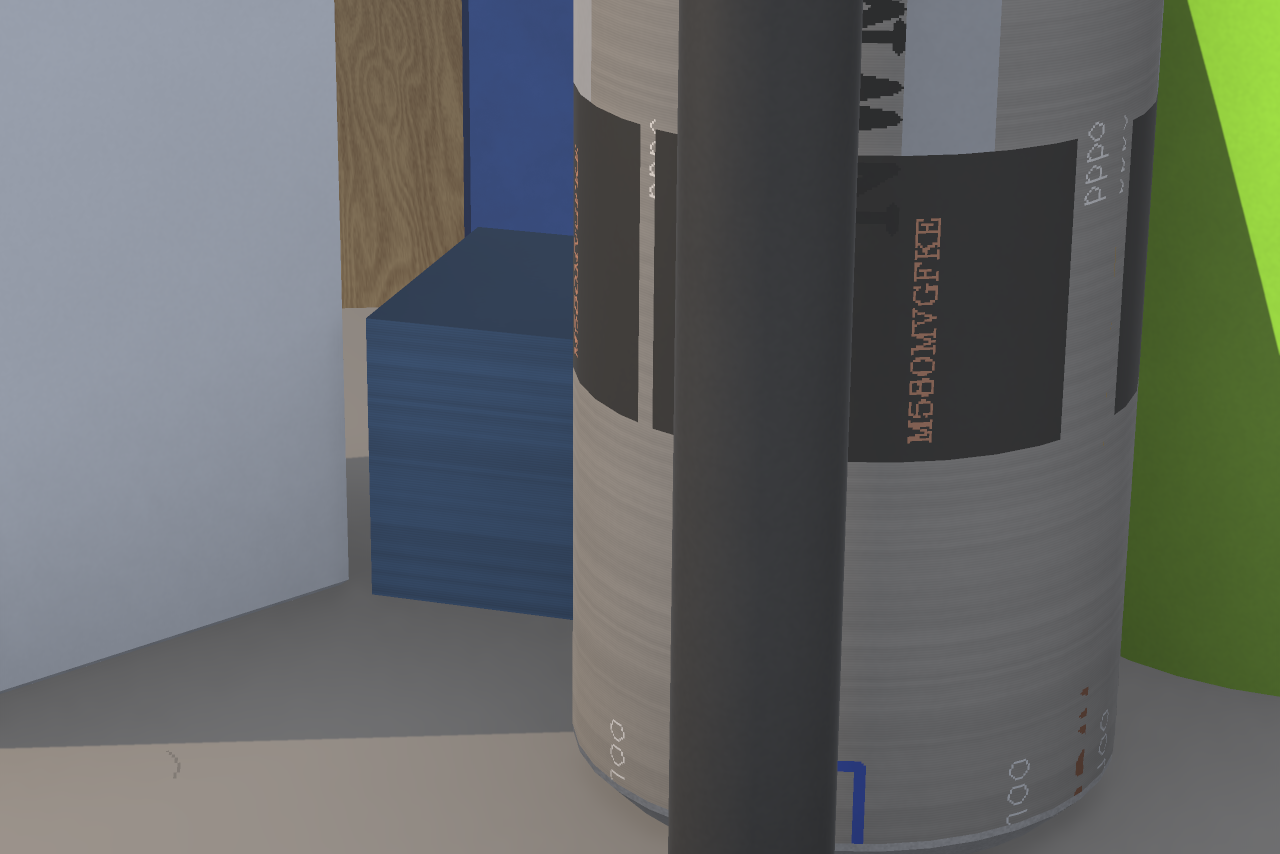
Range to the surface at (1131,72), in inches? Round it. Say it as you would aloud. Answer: thirteen inches
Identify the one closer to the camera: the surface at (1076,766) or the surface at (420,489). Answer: the surface at (1076,766)
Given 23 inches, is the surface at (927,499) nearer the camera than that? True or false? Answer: true
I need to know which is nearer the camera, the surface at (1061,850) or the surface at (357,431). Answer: the surface at (1061,850)
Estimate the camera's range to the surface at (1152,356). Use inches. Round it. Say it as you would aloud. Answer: sixteen inches
